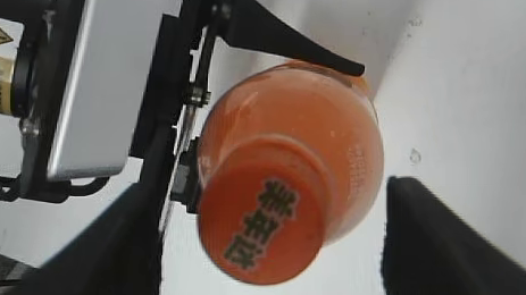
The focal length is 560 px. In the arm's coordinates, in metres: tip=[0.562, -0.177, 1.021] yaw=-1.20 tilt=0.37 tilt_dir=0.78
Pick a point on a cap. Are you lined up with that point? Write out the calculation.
Cap: at (260, 225)
Spot straight below the gripper: (274, 222)
Gap right in the image ≈ -0.003 m
Gap up in the image ≈ -0.001 m
Image right, in the arm's axes = (cos(yaw), sin(yaw)) = (cos(-1.20), sin(-1.20)) = (0.362, -0.932)
Image up, in the arm's axes = (-sin(yaw), cos(yaw)) = (0.932, 0.362)
Move = gap right × image right + gap up × image up = -0.003 × (0.362, -0.932) + (-0.001) × (0.932, 0.362) = (-0.002, 0.002) m
New position = tip + move = (0.562, -0.177) + (-0.002, 0.002) = (0.560, -0.175) m
Distance to move = √((-0.002)² + 0.002²) = 0.003 m
Lined up (within 0.02 m)? 0.003 < 0.02, so yes
